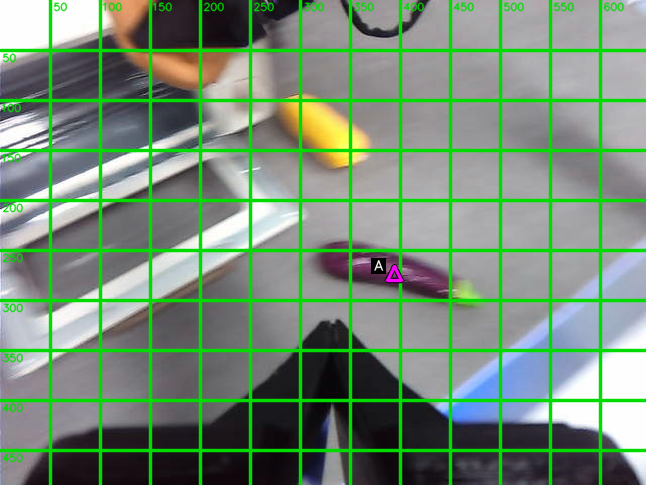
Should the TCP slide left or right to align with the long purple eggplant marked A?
right

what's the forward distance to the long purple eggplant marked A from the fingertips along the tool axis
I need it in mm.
323 mm

